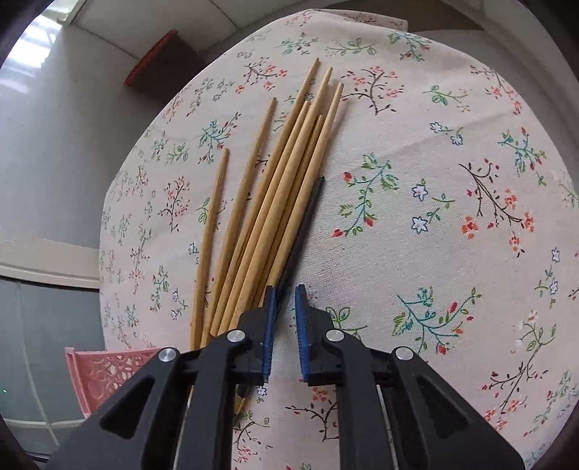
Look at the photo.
How far apart, point to point, are point (258, 258) and point (423, 289)? [inches] Just the number.
Answer: 3.8
If I drew a straight line from point (136, 311) to point (422, 146), how long would it be? [inches] Just the number.
Answer: 12.3
Measure how far point (326, 350) and point (391, 128) are from each other. [inches] Just the number.
Answer: 5.0
